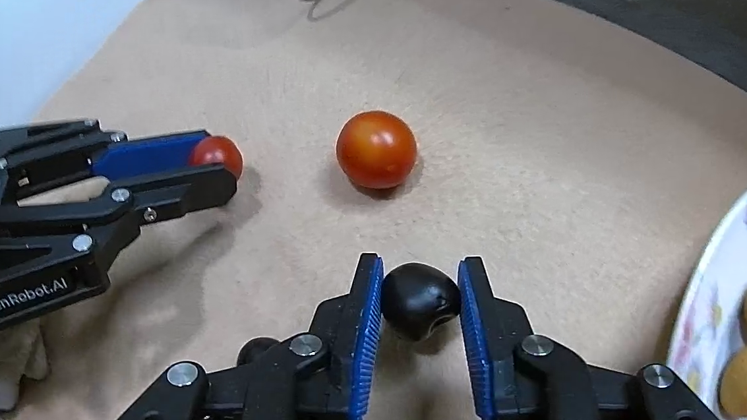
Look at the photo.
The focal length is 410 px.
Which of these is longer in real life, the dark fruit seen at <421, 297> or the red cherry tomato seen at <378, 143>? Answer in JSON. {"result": "red cherry tomato"}
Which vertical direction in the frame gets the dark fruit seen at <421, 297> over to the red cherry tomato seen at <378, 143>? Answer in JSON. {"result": "up"}
